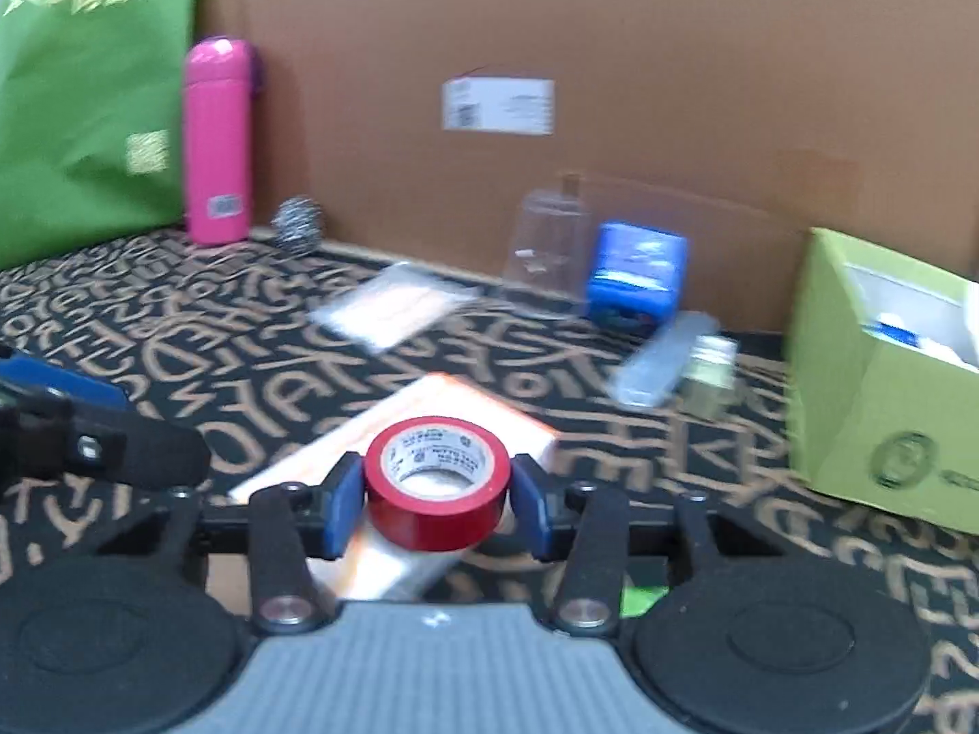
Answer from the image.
Query: Suppose the small olive carton at (855, 327) gets nudged to the right in the picture; would it end up more centred?
Result: no
Query: Would a person facing the camera need to reach to their right to get the small olive carton at (855, 327)?
Result: no
